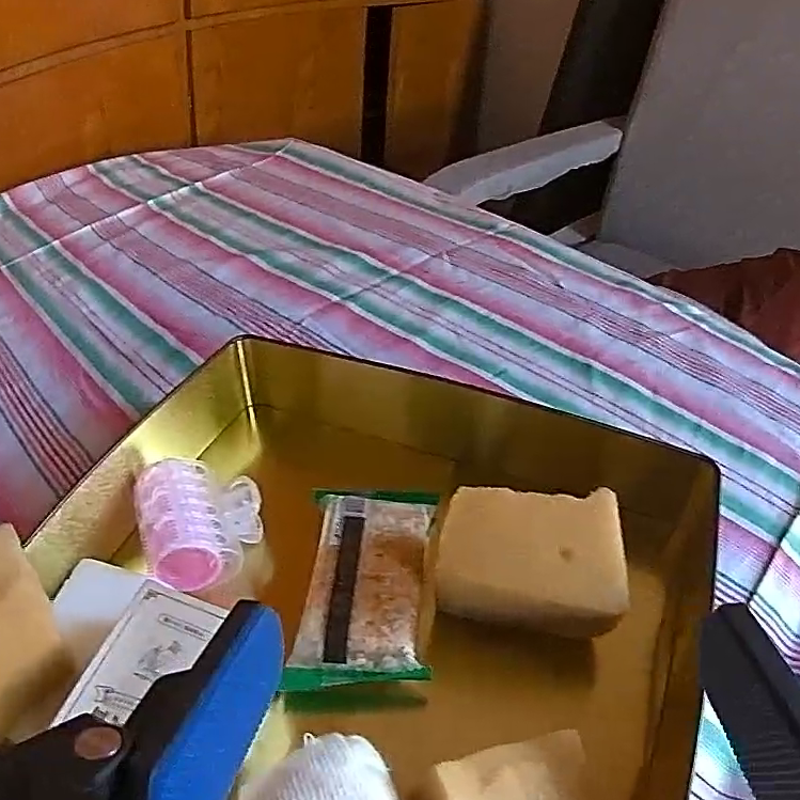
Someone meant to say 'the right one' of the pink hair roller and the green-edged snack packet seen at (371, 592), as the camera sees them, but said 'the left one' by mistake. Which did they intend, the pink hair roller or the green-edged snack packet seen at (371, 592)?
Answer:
the green-edged snack packet
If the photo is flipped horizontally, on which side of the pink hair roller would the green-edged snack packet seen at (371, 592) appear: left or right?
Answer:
left
